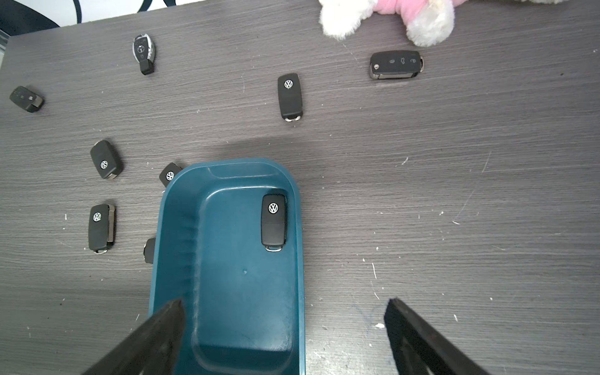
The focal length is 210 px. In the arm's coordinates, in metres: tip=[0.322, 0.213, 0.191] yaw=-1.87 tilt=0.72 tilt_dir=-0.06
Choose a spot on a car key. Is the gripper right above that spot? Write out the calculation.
Car key: at (392, 64)
Going straight down, the gripper lands at: (321, 266)
Offset right in the image ≈ 0.105 m
Offset up in the image ≈ 0.251 m
Image right, in the arm's axes = (cos(yaw), sin(yaw)) = (cos(-1.87), sin(-1.87)) = (-0.295, -0.956)
Image up, in the arm's axes = (-sin(yaw), cos(yaw)) = (0.956, -0.295)
Move = offset right × image right + offset up × image up = 0.105 × (-0.295, -0.956) + 0.251 × (0.956, -0.295) = (0.209, -0.174) m
New position = tip + move = (0.322, 0.213) + (0.209, -0.174) = (0.531, 0.039) m
Distance to move = √(0.209² + (-0.174)²) = 0.272 m
Lined up (within 0.02 m)? 0.272 ≥ 0.02, so no
